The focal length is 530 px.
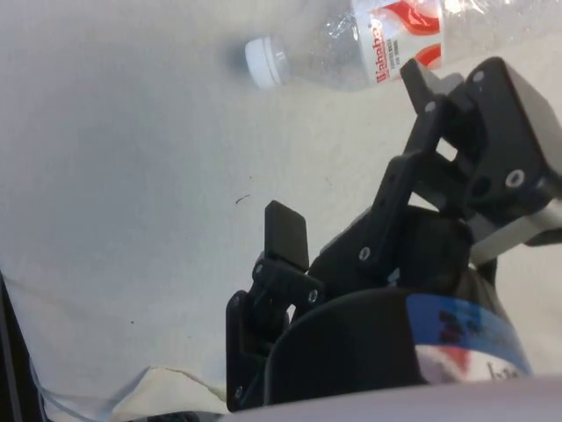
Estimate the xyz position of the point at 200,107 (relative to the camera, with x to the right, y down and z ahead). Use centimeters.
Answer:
(-6.4, -8.8, 41.6)

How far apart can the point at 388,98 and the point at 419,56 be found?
0.083 m

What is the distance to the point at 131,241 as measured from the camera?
1.671 ft

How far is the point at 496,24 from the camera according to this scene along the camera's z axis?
1.039 ft

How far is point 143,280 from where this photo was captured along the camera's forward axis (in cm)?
54.7

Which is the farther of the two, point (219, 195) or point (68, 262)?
point (68, 262)

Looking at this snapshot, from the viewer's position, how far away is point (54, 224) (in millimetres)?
493

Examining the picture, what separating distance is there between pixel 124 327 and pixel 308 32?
15.59 inches

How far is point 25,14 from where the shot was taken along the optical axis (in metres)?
0.366

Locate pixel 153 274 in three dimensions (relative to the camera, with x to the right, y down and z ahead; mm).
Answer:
(-130, 54, 540)

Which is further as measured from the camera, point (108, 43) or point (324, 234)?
point (324, 234)

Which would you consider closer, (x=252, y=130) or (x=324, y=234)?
(x=252, y=130)

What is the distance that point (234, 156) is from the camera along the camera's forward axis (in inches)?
17.59

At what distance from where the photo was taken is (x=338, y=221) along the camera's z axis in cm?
49.9

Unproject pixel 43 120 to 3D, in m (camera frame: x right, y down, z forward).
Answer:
(-0.187, -0.079, 0.421)

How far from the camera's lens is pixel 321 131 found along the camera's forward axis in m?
0.433

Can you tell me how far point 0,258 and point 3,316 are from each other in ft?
0.308

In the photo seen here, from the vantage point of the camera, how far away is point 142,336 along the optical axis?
60.8 cm

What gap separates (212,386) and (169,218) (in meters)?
0.281

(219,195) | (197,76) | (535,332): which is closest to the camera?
(197,76)

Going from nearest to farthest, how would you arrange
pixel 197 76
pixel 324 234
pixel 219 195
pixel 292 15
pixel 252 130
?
pixel 292 15 → pixel 197 76 → pixel 252 130 → pixel 219 195 → pixel 324 234

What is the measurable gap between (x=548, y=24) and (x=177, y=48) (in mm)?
241

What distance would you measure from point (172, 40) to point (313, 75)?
10.9cm
